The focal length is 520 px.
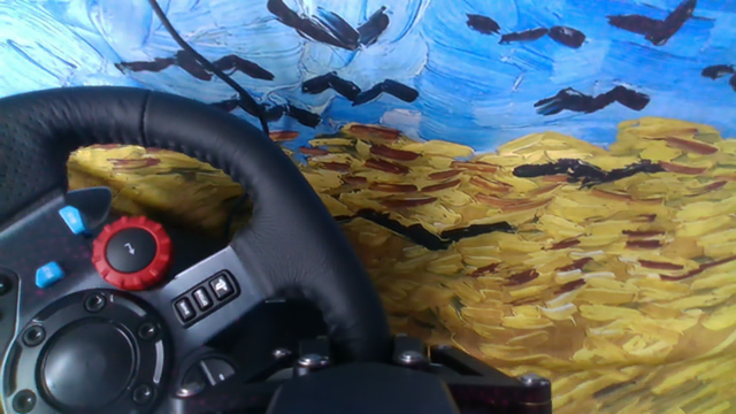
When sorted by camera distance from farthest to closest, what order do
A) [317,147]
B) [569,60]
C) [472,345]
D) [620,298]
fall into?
1. [472,345]
2. [620,298]
3. [317,147]
4. [569,60]

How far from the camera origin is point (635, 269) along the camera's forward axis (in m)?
0.37

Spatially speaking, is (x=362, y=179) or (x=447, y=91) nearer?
(x=447, y=91)

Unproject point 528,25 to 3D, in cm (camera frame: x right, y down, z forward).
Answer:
(8.9, -9.9, 29.5)

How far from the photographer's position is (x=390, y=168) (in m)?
0.35

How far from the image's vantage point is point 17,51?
1.035ft

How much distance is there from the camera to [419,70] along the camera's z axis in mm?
313

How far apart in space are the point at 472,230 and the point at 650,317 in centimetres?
15.5

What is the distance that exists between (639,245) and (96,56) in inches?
14.72

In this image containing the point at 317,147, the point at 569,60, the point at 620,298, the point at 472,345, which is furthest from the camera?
the point at 472,345

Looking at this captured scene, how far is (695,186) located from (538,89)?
12.2cm

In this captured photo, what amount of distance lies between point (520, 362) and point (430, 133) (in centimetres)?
21.6

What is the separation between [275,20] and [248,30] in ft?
0.06

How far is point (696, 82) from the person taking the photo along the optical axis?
30.0 centimetres

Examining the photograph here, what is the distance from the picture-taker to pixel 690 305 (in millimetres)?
379

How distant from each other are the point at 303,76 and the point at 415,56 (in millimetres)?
70

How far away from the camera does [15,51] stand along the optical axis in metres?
0.32

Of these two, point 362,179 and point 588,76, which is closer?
point 588,76

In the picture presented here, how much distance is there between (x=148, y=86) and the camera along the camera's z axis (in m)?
0.33

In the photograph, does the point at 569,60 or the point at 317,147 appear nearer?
the point at 569,60

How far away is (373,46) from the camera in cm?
30.8

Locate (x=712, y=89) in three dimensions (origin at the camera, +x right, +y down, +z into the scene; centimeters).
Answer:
(19.7, -6.5, 30.1)

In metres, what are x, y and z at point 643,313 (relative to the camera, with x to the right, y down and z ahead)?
(0.203, 0.084, 0.390)
